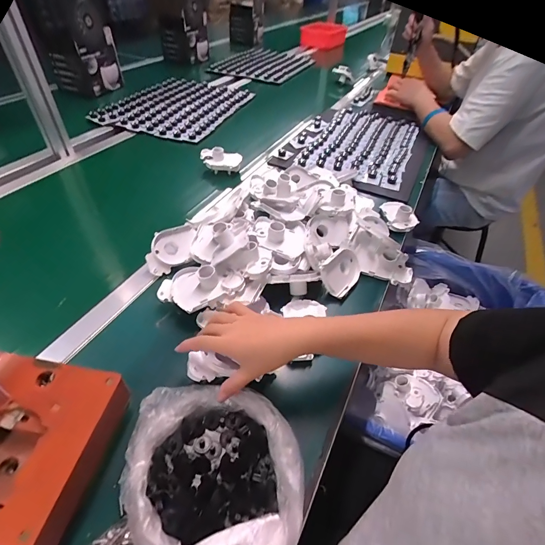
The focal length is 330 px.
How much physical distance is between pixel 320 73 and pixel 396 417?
49.39 inches

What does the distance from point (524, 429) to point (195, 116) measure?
3.347ft

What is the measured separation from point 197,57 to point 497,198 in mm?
1264

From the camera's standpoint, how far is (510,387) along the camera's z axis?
9.19 inches

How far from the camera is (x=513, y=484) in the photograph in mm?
208

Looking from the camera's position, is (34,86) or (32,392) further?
(34,86)

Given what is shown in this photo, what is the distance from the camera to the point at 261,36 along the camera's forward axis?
1.634m

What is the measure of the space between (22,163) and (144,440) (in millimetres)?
775

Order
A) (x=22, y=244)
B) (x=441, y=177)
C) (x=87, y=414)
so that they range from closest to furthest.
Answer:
(x=87, y=414), (x=22, y=244), (x=441, y=177)

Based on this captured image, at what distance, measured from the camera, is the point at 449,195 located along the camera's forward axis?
100.8 centimetres

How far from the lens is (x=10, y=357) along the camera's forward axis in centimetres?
35.4

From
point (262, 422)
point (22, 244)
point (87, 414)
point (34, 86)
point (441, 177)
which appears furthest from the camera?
point (441, 177)

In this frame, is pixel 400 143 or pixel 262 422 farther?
pixel 400 143

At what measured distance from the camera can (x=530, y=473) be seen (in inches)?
8.06

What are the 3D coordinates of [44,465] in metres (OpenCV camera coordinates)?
(-0.203, 0.172, 0.292)

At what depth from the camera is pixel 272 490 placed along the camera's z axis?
34.4 centimetres

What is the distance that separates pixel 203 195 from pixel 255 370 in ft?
2.448

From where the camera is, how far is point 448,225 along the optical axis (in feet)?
3.623

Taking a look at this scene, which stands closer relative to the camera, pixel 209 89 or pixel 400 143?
pixel 400 143

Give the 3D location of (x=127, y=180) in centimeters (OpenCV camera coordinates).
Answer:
(-42.6, -27.1, 96.5)

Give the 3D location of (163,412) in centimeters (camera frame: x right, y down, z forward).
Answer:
(-12.2, 15.7, 36.7)

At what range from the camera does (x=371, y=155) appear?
85.1 centimetres

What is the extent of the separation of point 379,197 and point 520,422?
60.3cm
